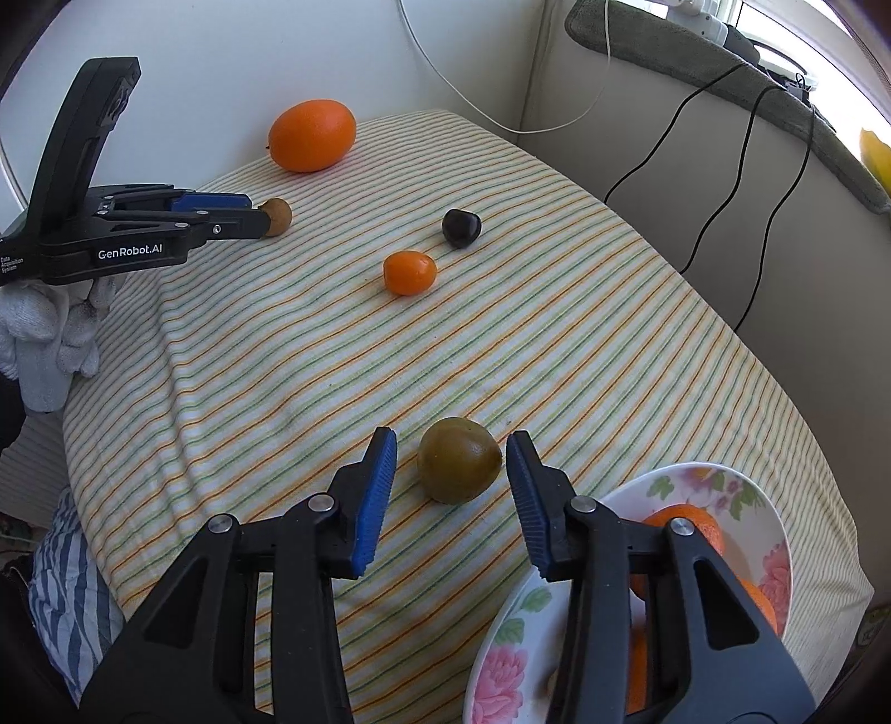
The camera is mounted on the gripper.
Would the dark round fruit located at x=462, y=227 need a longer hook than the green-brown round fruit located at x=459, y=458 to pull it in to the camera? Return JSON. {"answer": "yes"}
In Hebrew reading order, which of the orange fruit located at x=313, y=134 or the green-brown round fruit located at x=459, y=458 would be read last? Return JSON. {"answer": "the orange fruit"}
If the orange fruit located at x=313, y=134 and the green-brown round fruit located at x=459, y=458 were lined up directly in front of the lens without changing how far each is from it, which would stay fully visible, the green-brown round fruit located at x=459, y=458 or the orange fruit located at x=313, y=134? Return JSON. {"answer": "the green-brown round fruit"}
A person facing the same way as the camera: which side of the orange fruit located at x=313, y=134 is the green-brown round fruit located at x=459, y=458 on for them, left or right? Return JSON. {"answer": "right"}
